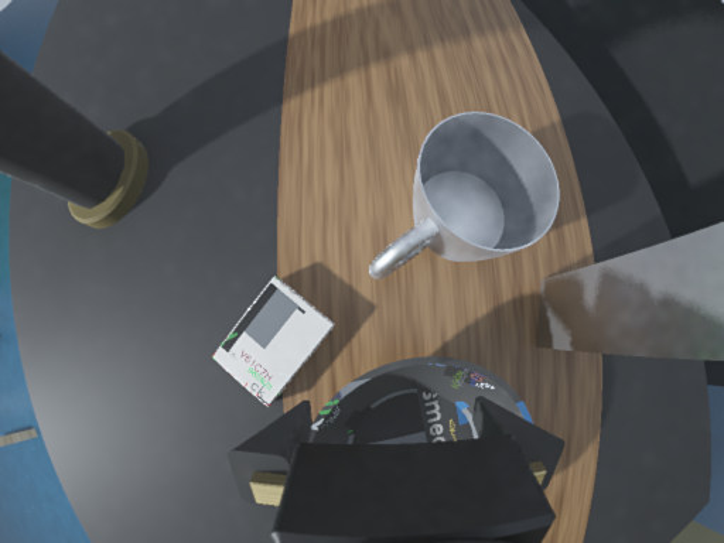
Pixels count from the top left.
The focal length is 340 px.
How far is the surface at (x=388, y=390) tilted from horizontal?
51°
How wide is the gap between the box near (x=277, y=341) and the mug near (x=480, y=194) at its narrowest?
4cm
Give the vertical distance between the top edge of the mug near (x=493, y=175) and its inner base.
6cm
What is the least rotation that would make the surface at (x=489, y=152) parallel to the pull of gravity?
6°
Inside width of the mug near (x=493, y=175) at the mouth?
8cm
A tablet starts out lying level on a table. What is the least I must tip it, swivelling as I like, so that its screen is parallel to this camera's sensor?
9°
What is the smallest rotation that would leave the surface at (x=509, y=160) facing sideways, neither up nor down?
6°
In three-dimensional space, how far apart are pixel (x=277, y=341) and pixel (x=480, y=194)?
17cm
